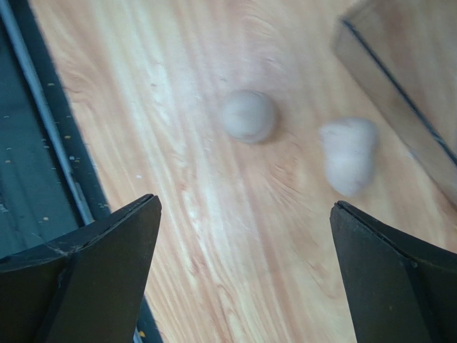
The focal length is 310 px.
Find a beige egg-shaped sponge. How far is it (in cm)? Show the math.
Pixel: (249, 108)
Opposite edges: (240, 140), (256, 91)
Size in pixels = √((256 − 240)² + (140 − 91)²) = 52 px
Actual size ≈ 3.3 cm
Distance from the camera = focal length × actual size ÷ size in pixels = 310 × 3.3 ÷ 52 = 19.7 cm
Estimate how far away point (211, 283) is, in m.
0.270
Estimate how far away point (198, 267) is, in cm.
27.0
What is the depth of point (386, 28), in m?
0.214
